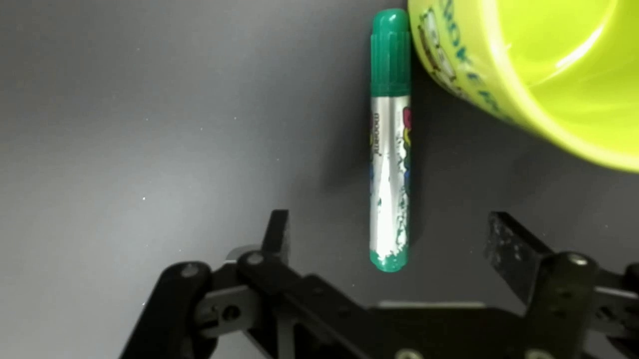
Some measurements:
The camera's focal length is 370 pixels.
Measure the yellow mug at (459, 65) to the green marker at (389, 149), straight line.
7 centimeters.
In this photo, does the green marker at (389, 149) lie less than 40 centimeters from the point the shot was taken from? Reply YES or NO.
YES.
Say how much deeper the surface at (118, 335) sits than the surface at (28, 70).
6 centimeters.
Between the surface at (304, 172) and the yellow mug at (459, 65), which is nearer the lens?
The yellow mug at (459, 65).
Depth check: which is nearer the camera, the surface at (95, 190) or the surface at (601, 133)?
The surface at (601, 133).
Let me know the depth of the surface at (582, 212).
19 centimeters.
